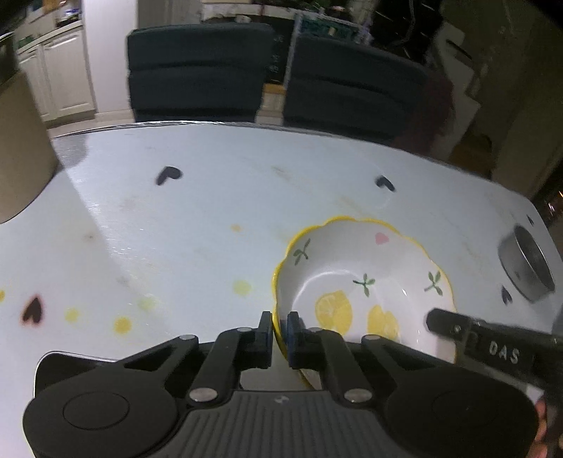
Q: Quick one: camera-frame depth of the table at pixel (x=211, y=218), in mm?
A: 238 mm
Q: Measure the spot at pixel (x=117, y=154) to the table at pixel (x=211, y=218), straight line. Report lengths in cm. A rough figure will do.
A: 18 cm
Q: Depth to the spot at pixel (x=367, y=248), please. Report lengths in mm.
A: 207 mm
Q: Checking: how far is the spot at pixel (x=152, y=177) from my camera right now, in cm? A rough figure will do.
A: 25 cm
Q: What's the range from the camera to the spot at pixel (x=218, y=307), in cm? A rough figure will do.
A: 19 cm
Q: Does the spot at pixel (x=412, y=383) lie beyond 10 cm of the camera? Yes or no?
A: no
